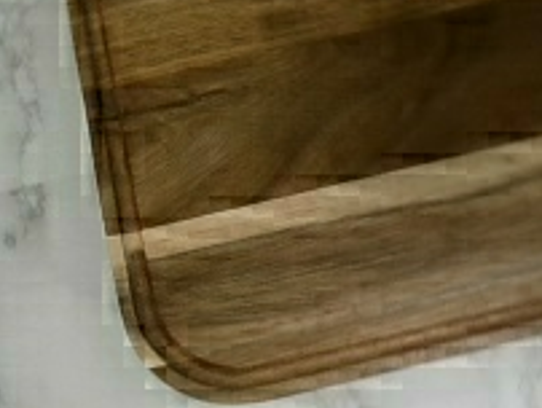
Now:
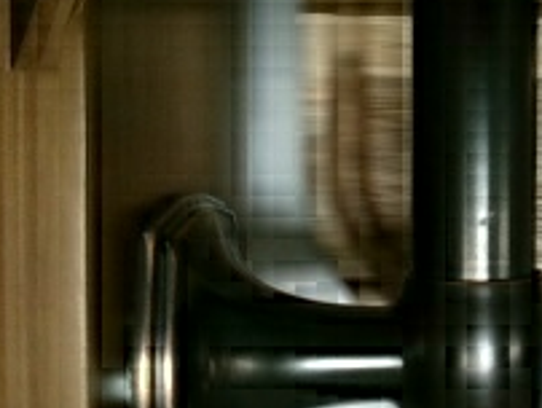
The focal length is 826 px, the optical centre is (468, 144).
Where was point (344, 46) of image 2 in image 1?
[135, 247]
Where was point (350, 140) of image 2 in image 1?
[146, 295]
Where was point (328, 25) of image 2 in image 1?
[125, 238]
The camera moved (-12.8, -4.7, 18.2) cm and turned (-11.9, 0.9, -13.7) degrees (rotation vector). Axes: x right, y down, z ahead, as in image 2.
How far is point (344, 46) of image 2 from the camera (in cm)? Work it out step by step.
Same point in image 1: (135, 247)
Lens distortion: small
Corrected for the turn = (135, 247) rotated by (11.9, -0.9, 13.7) degrees = (123, -8)
Disparity in x = 123 - 344 = -221 px
Pixels from centre = 123 - 468 = -345 px
Depth = (focal length * move right - pixels from centre * move ahead) / disparity = (826 * (-12.8) - (-345) * 18.2) / (-221) = (-10572.8 - (-6279)) / (-221) = -4293.8 / (-221) = 19.4 cm
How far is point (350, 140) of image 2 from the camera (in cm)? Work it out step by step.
Same point in image 1: (146, 295)
Lens distortion: small
Corrected for the turn = (146, 295) rotated by (11.9, -0.9, 13.7) degrees = (127, 42)
Disparity in x = 127 - 350 = -223 px
Pixels from centre = 127 - 468 = -341 px
Depth = (focal length * move right - pixels from centre * move ahead) / disparity = (826 * (-12.8) - (-341) * 18.2) / (-223) = (-10572.8 - (-6206.2)) / (-223) = -4366.6 / (-223) = 19.6 cm
